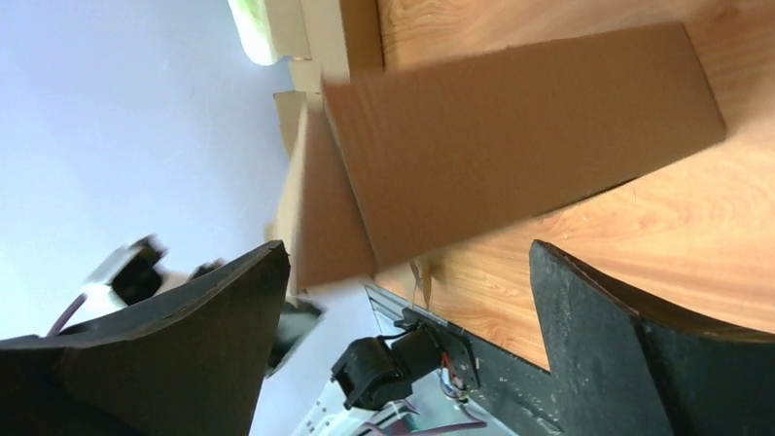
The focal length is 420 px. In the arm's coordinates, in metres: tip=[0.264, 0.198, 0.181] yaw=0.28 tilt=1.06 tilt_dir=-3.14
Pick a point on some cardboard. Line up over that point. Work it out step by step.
Cardboard: pixel (459, 146)
Spot straight below the gripper: (679, 135)
Offset right in the picture ≈ -0.002 m
Offset up in the picture ≈ 0.033 m (as if seen from straight overhead; perspective puts the point's pixel below the landing spot)
Picture right, in the arm's axes = (cos(yaw), sin(yaw)) = (cos(0.28), sin(0.28)) = (0.961, 0.276)
Picture up, in the arm's axes = (-sin(yaw), cos(yaw)) = (-0.276, 0.961)
Move = offset right * picture right + offset up * picture up = -0.002 * (0.961, 0.276) + 0.033 * (-0.276, 0.961) = (-0.011, 0.031) m
Goal = tip + move = (0.264, 0.198) + (-0.011, 0.031) = (0.253, 0.229) m
Distance to move = sqrt((-0.011)^2 + 0.031^2) = 0.033 m
Lined up to begin with (within 0.02 m)? 0.033 >= 0.02, so no
